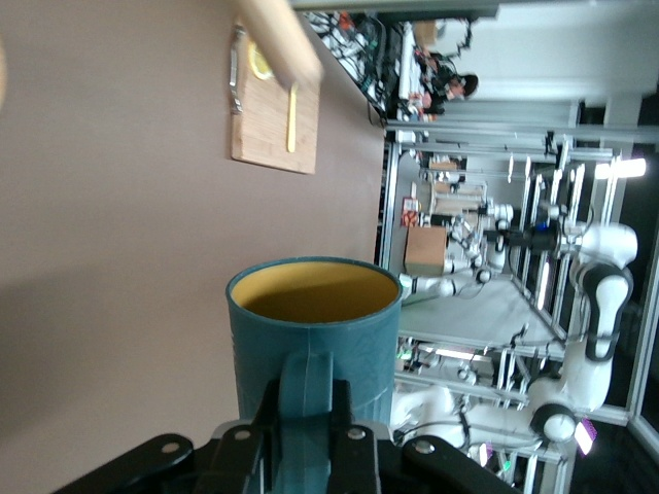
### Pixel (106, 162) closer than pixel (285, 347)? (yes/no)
No

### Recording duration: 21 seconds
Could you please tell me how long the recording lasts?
21 seconds

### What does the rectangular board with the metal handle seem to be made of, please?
The board seems to be made of wood.

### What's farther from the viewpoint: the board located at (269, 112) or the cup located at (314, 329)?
board

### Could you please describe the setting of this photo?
It looks like a robotics lab or workshop, with white robot arms and metal frames beside a table.

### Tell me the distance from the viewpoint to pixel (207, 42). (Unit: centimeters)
48.9

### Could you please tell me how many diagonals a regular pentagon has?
A regular pentagon has five diagonals.

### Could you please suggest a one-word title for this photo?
Robotics

